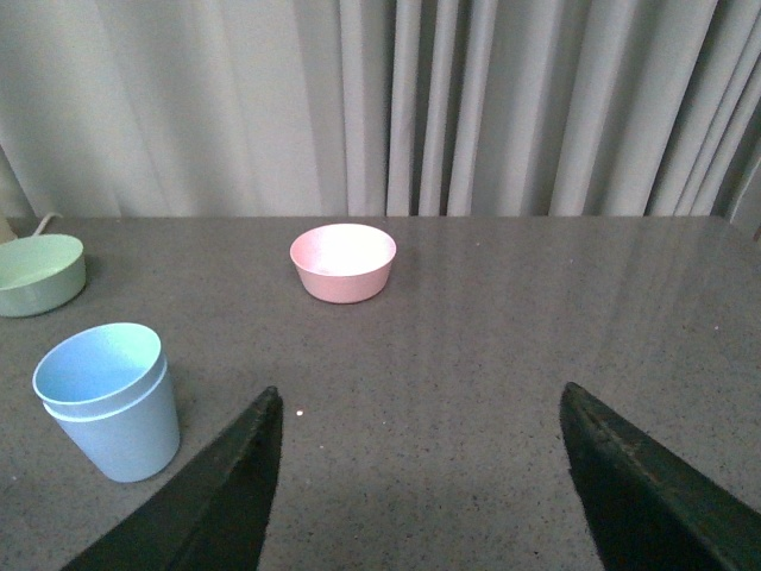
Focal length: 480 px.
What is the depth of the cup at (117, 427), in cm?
34.2
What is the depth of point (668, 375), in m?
0.434
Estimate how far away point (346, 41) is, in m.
0.570
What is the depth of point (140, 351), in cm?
35.2
